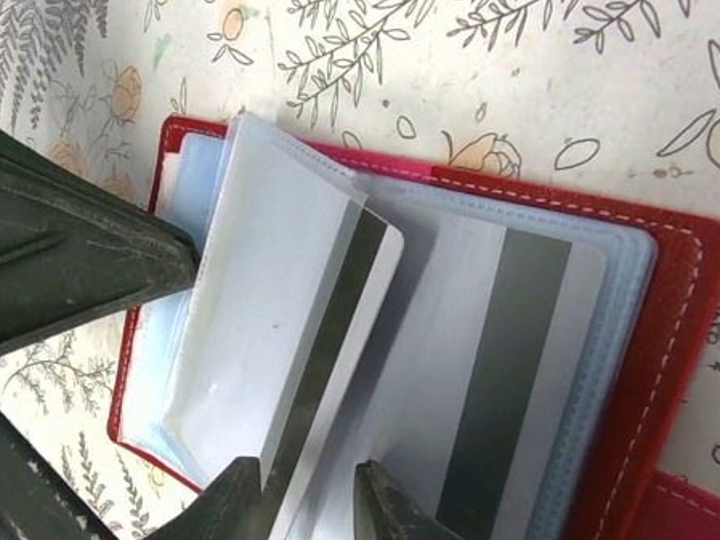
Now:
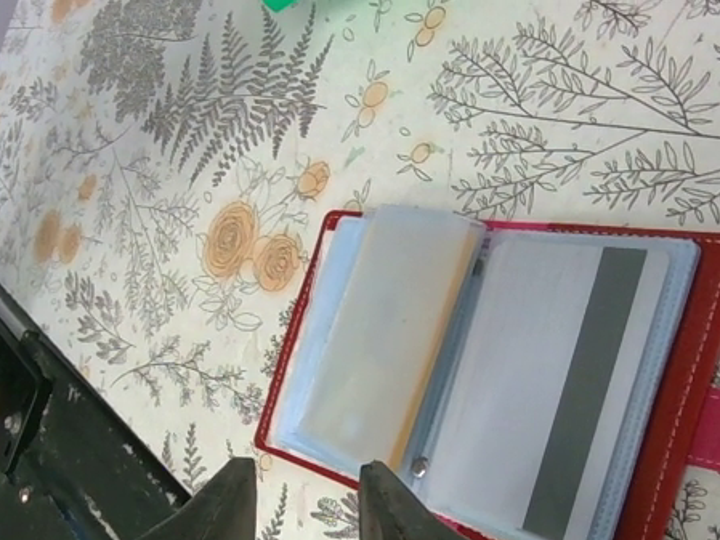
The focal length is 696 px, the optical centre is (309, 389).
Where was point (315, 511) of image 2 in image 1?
hidden
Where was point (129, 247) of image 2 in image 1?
out of view
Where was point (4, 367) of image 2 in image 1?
out of view
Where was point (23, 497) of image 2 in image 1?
out of view
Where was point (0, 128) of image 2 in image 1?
out of view
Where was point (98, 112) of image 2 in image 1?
out of view
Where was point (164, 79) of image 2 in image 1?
out of view
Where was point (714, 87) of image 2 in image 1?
out of view
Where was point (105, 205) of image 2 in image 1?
out of view
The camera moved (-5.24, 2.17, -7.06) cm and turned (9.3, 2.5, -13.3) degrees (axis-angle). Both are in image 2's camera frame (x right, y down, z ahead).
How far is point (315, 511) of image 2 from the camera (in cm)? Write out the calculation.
Same point in image 1: hidden, so can't triangulate
Estimated depth: about 27.3 cm
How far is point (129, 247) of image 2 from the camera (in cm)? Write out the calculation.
Same point in image 1: out of view, so can't triangulate
Estimated depth: about 41.2 cm
